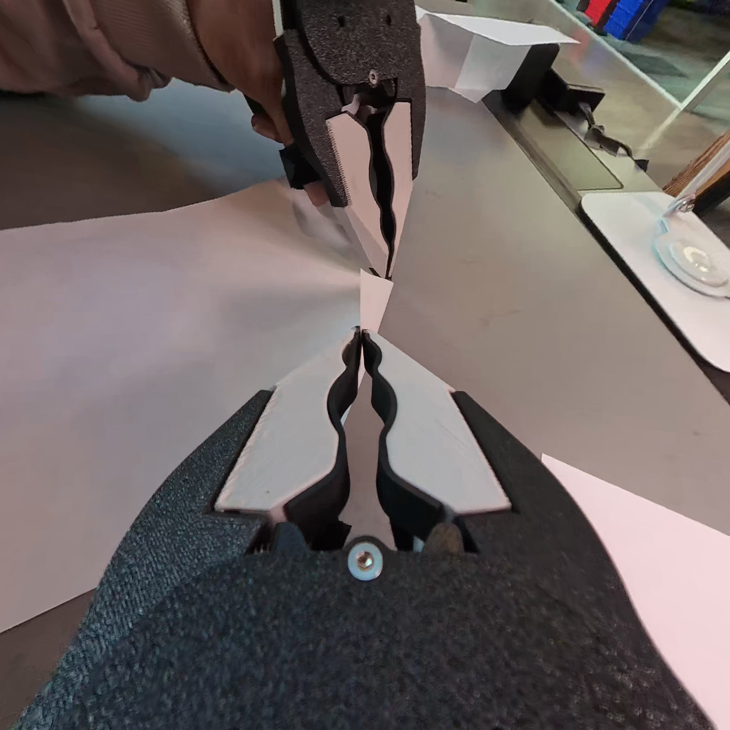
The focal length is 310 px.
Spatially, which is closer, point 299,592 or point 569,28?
point 299,592

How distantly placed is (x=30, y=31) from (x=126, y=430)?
0.24 meters

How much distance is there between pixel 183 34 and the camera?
165 millimetres

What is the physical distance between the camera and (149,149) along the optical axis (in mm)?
249

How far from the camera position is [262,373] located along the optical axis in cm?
18.4

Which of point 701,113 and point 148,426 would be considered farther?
point 701,113

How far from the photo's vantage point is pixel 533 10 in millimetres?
3167

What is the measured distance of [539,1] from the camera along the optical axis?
3383 mm

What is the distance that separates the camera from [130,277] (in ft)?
0.64

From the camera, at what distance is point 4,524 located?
0.429 ft

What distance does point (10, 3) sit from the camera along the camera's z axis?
16.7 cm

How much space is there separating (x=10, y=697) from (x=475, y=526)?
180 millimetres

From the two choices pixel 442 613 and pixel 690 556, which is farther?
pixel 690 556

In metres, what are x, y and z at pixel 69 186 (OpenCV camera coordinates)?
(-0.209, -0.126, 0.216)

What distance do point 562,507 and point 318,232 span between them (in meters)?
0.24

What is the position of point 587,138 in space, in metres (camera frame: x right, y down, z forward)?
(0.305, -0.310, 0.419)

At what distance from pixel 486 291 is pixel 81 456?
0.913 feet
